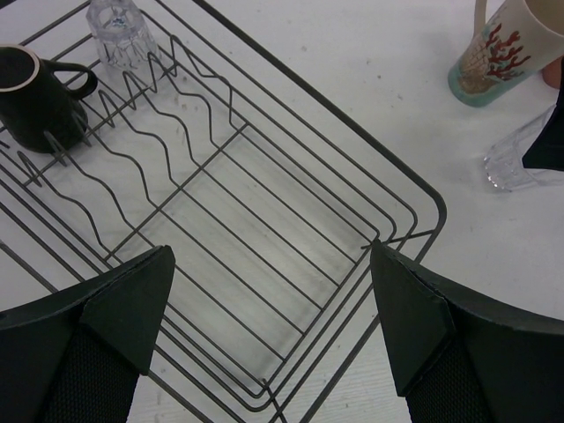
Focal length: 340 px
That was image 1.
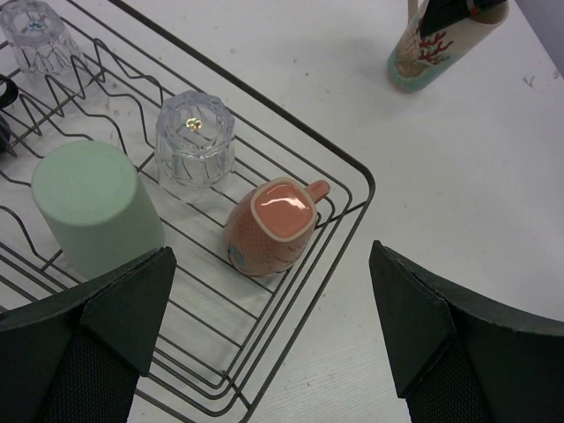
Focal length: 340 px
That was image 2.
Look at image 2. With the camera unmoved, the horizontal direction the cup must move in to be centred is right.
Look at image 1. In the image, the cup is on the right.
